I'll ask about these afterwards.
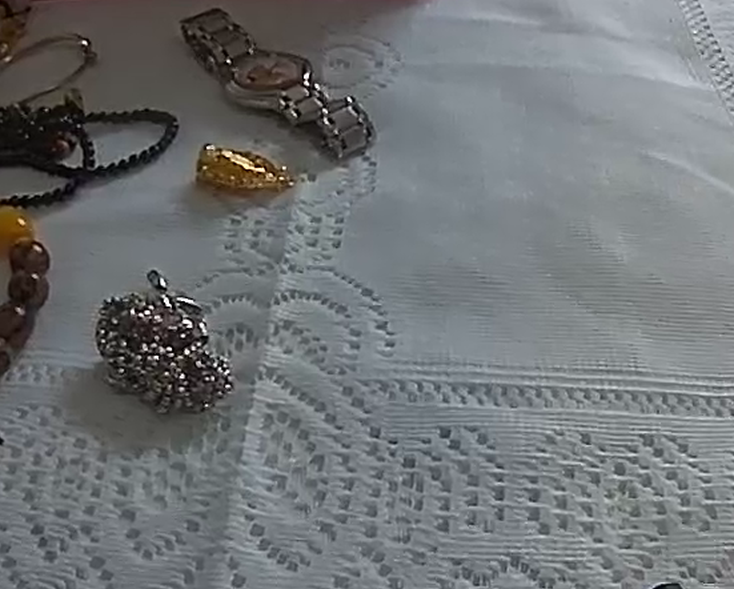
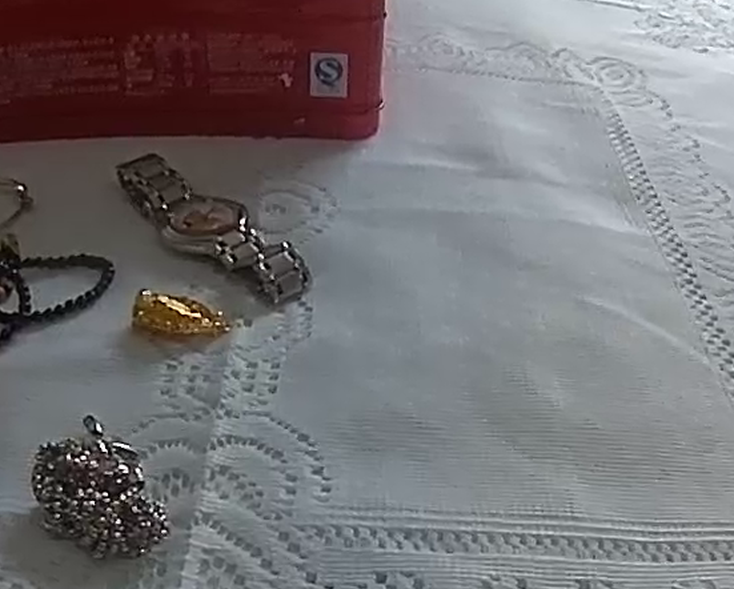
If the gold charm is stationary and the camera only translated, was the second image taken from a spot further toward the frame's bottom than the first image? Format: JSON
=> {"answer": "no"}
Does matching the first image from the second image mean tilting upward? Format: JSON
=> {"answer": "no"}
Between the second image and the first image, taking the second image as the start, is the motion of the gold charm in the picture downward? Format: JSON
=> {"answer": "no"}
